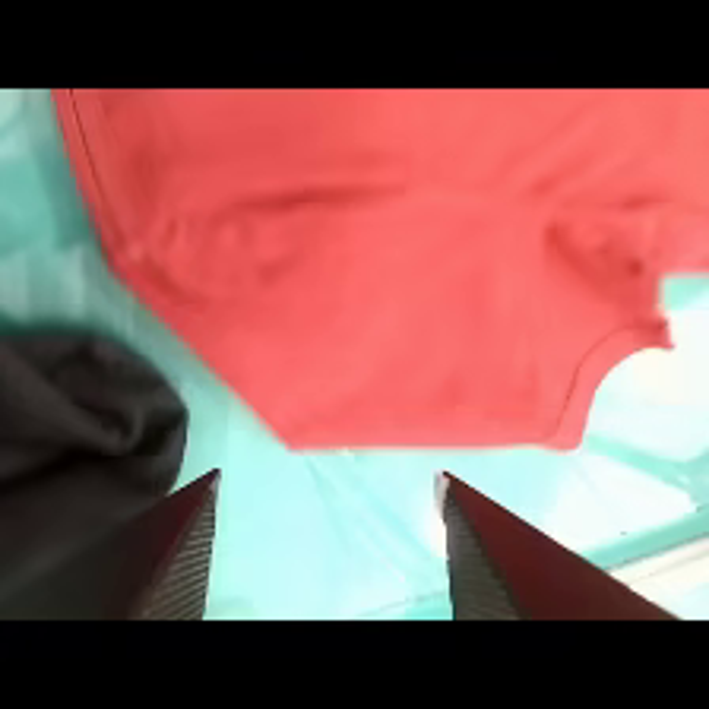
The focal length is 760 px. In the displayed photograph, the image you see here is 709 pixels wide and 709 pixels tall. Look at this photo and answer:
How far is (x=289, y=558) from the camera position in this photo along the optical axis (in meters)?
0.34

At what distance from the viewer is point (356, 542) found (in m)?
0.35

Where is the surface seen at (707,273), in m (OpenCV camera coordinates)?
(0.186, -0.046, 0.376)

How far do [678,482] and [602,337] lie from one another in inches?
5.87

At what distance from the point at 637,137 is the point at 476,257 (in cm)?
8.7

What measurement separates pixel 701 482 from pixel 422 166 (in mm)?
309

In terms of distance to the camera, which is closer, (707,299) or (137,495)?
(137,495)

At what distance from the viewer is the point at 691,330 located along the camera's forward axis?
40.2 cm

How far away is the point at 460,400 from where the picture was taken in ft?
1.12

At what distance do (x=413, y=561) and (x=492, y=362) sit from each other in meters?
0.11

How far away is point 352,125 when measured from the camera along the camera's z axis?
26.3 centimetres

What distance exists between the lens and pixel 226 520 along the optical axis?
0.32 metres

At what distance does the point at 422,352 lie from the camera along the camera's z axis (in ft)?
1.05

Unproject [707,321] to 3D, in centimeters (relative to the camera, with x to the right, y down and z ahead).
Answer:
(20.1, -2.4, 40.5)

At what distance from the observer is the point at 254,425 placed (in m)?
0.30

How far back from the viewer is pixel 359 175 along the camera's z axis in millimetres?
273

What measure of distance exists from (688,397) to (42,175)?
356 mm

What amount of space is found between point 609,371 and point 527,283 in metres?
0.08

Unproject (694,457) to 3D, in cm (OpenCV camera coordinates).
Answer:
(21.8, 5.4, 45.6)

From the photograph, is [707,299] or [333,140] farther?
[707,299]

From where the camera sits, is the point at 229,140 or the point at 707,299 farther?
the point at 707,299
